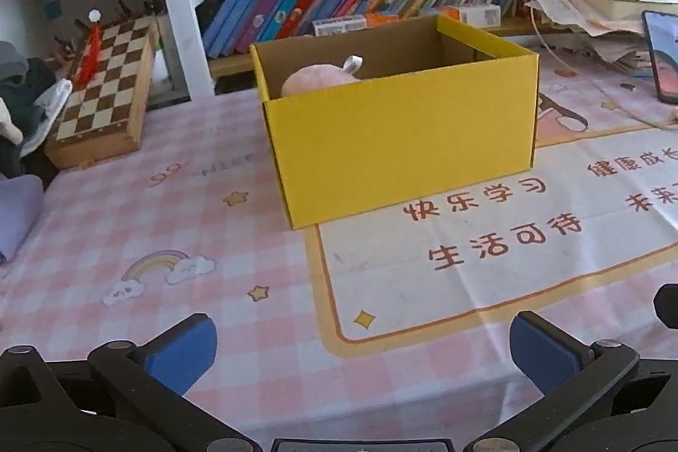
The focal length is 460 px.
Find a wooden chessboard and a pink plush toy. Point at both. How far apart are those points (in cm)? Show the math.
Wooden chessboard: at (101, 120), depth ≈ 55.1 cm
Pink plush toy: at (317, 76), depth ≈ 39.8 cm
Gap across the image ≈ 32.5 cm
Depth gap = 55.1 − 39.8 = 15.3 cm
Total distance = √(gap across the image² + depth gap²) = √(32.5² + 15.3²) = 35.9 cm
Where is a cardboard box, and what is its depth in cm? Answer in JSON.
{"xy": [439, 115], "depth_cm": 36.5}
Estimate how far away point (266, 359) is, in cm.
27.8
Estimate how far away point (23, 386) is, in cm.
7.0
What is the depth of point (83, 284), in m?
0.354
